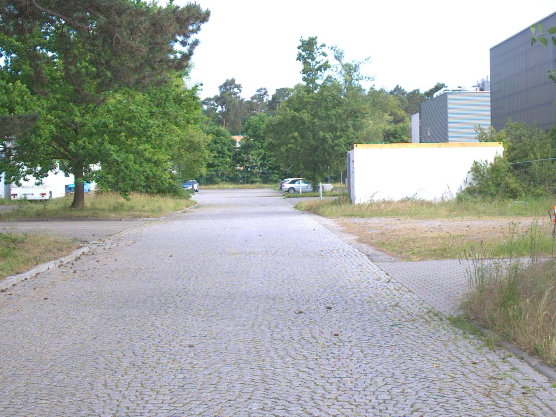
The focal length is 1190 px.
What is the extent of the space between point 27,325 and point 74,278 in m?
6.27

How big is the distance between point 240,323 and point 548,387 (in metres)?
4.40

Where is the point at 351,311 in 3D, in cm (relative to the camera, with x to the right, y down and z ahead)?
(85, 120, 1387)

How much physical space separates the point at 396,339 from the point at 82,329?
3.38m

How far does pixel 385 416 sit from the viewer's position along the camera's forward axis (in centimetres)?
782

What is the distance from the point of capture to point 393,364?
33.1 ft

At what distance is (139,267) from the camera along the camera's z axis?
21.2 m

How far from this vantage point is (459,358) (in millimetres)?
10432

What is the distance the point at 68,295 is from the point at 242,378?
7.74m

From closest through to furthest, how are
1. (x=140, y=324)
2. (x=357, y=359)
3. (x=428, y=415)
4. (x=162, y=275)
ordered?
(x=428, y=415) → (x=357, y=359) → (x=140, y=324) → (x=162, y=275)

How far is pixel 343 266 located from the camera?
2061cm

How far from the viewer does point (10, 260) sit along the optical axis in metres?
20.6

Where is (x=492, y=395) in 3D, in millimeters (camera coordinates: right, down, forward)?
(1556, 1350, 8643)

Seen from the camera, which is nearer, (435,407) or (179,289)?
(435,407)

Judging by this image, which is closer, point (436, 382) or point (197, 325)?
point (436, 382)

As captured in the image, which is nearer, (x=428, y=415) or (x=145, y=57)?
(x=428, y=415)

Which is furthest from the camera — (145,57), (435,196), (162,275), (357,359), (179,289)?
(435,196)

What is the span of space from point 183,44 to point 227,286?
1216cm

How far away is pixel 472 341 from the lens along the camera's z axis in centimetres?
1163

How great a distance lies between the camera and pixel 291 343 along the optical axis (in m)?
11.2

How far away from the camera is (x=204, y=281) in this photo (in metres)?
17.9

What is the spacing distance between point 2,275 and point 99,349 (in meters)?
7.37

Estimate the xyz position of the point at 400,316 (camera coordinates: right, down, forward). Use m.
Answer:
(1.38, 1.21, 13.46)
